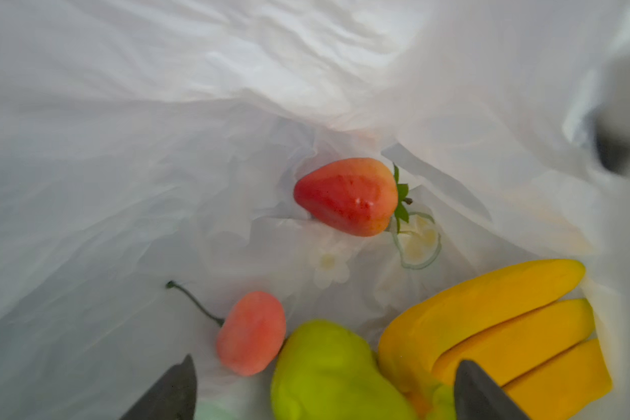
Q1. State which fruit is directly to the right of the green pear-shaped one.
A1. The bunch of bananas

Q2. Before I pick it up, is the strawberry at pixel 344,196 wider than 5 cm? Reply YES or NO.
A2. YES.

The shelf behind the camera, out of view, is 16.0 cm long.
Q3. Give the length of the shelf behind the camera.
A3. The shelf behind the camera is 16.0 cm long.

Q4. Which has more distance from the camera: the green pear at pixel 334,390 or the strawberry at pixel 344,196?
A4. The strawberry sits farther back.

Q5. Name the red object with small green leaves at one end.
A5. A strawberry

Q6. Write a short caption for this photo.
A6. Assorted fruit in a white plastic bag

